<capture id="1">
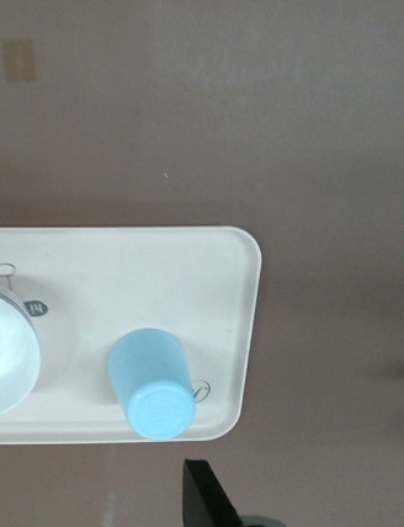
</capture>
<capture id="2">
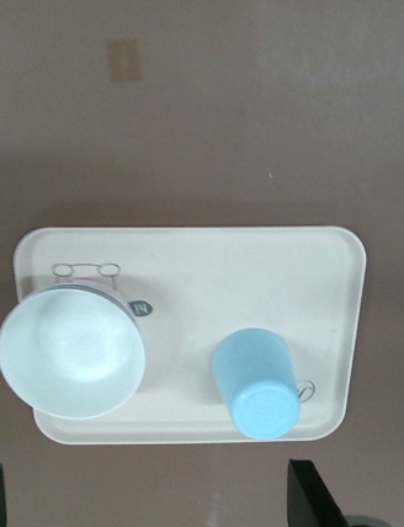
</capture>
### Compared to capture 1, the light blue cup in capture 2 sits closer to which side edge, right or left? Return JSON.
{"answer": "right"}

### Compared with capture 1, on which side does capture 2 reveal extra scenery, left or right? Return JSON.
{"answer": "left"}

